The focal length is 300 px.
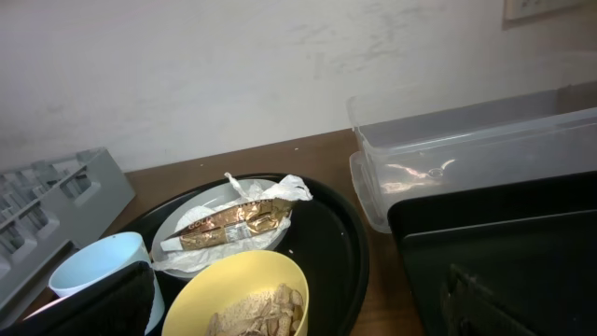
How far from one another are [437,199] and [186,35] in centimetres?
49.6

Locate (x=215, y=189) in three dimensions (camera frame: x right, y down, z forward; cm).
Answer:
(-12.3, 3.4, 46.8)

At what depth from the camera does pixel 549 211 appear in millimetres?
305

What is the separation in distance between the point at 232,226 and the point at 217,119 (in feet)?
1.029

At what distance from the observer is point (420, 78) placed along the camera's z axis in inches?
22.24

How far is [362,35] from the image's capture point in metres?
0.533

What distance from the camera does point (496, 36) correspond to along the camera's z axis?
525 millimetres

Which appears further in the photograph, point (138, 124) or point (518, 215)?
point (138, 124)

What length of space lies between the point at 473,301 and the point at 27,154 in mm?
890

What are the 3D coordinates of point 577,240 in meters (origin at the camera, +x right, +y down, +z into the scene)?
(0.258, 0.067, 0.275)

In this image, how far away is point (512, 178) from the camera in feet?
0.991

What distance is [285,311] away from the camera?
26.4 cm

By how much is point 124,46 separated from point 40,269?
15.59 inches

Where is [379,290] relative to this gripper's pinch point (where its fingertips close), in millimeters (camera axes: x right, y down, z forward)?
(78, 80, 186)

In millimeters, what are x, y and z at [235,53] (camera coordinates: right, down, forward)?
(-111, -209, 556)

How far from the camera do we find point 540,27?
1.691ft

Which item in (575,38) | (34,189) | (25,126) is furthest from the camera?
(25,126)

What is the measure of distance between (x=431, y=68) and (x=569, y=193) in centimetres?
33.3

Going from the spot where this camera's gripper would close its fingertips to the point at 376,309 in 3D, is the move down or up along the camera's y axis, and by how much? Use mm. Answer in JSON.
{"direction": "down", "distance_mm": 91}

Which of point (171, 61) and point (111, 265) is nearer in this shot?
point (111, 265)

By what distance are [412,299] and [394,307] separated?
18 millimetres

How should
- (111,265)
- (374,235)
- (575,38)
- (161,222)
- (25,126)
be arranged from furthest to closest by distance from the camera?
1. (25,126)
2. (575,38)
3. (161,222)
4. (374,235)
5. (111,265)

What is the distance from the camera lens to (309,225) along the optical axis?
1.232 ft

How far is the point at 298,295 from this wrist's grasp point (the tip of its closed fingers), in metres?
0.192

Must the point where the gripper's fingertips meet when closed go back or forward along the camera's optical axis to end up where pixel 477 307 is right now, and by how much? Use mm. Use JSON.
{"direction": "back", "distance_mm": 18}

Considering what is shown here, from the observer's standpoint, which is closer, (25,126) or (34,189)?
(34,189)

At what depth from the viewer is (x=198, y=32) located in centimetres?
54.0
